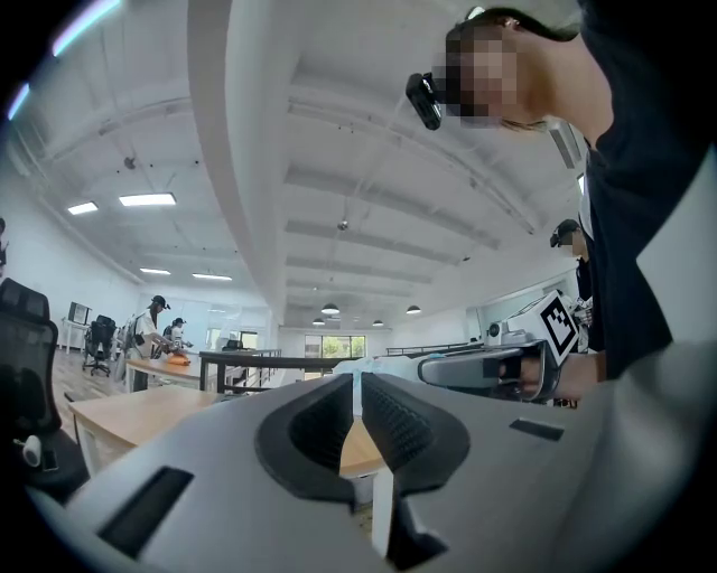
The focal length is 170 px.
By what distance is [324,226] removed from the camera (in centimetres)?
390.1

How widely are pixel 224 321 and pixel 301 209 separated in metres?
4.575

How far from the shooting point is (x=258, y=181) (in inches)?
56.87

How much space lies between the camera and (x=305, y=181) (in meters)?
2.489

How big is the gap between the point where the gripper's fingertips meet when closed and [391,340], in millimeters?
6916

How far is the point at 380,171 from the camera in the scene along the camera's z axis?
2466mm

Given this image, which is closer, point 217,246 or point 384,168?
point 384,168

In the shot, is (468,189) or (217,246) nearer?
(468,189)

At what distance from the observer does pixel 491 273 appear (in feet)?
15.010

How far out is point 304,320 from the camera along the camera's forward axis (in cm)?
635.7

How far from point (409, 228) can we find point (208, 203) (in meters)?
4.579

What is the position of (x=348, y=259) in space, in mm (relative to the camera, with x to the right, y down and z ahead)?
(-238, -862, 5283)

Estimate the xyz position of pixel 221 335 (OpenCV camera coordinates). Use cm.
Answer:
(-444.2, 161.3, 458.6)

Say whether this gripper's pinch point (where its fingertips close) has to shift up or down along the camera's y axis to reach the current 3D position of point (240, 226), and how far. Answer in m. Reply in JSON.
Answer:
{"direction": "up", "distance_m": 0.649}

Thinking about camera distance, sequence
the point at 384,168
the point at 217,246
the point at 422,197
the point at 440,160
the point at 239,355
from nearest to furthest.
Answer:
the point at 239,355 → the point at 440,160 → the point at 384,168 → the point at 422,197 → the point at 217,246

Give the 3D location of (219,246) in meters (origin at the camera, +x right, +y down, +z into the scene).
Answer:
(-4.027, -1.163, 4.100)

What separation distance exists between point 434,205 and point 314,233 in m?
2.764

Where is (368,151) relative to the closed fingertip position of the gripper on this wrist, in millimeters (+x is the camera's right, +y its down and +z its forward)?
(163, -2054, 2005)

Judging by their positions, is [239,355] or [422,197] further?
[422,197]

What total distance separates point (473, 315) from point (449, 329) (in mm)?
1215

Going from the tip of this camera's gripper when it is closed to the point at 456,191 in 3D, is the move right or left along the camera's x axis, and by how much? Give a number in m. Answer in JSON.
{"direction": "right", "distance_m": 1.915}

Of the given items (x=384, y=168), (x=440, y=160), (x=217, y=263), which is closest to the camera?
(x=440, y=160)

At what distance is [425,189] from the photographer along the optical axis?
2779 mm

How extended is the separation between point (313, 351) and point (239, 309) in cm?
305.1

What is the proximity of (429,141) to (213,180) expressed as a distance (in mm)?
2434

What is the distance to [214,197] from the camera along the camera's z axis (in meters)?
2.531

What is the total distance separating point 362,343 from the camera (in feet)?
20.791
